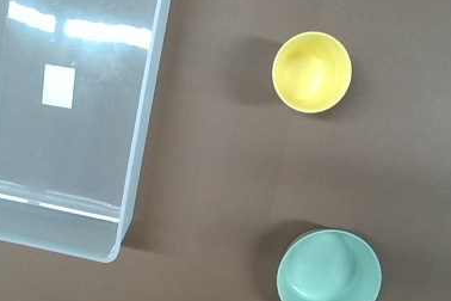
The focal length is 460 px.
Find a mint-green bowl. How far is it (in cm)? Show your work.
Location: (329, 278)
Edges: (276, 278), (382, 278)
Apparent size = 382 - 276 = 106 px
Physical size ~ 12.3 cm
Depth = focal length * physical size / apparent size = 460 * 12.3 / 106 = 53.4 cm
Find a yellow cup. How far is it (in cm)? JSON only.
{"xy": [313, 73], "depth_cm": 52.5}
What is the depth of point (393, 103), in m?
0.54
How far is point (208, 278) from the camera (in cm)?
58.3
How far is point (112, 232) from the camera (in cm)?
53.7
